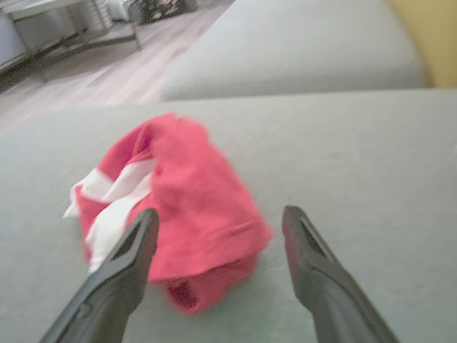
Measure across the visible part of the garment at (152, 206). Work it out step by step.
Physical size: about 14.0 cm
Endpoints: (111, 147), (218, 300)
Apparent size = sqrt((218 - 111)^2 + (300 - 147)^2) = 187 px
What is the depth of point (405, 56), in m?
0.582
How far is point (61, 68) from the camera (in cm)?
240.4
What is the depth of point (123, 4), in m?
3.084
